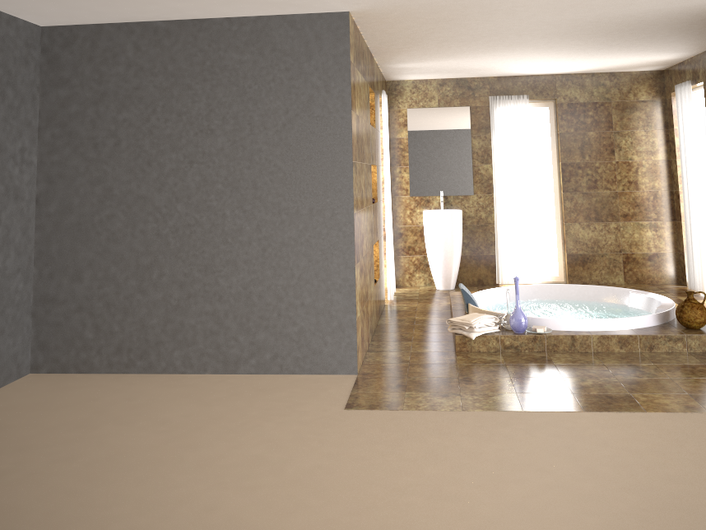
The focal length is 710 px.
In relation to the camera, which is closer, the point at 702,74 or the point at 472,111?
the point at 702,74

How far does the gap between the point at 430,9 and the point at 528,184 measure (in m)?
4.12

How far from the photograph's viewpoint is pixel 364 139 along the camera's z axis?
581 cm

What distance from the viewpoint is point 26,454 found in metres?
3.87

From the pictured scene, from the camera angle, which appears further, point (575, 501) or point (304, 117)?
point (304, 117)

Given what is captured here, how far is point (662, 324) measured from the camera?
579 centimetres

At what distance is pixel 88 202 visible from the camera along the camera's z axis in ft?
17.1

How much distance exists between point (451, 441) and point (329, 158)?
2.03 m

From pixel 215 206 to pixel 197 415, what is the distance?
142 centimetres

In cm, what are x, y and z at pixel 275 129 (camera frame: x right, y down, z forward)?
(-55, -94, 498)

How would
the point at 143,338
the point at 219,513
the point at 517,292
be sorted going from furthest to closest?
the point at 517,292, the point at 143,338, the point at 219,513

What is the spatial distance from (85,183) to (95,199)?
14cm

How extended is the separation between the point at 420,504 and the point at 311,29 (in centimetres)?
313

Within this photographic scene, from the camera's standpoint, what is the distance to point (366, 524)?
3057 millimetres

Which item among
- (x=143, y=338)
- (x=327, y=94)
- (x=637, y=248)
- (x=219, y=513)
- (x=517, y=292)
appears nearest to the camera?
(x=219, y=513)

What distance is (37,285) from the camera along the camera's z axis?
17.4 ft

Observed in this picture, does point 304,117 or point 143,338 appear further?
point 143,338

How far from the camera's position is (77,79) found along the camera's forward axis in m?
5.10

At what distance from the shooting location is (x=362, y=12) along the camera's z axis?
4.87m

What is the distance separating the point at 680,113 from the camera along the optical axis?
767 centimetres

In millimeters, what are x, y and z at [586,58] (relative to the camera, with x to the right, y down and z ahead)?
(2472, -2125, 7220)

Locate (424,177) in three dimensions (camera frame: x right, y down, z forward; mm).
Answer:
(867, -1045, 8675)

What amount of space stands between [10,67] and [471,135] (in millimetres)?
5383
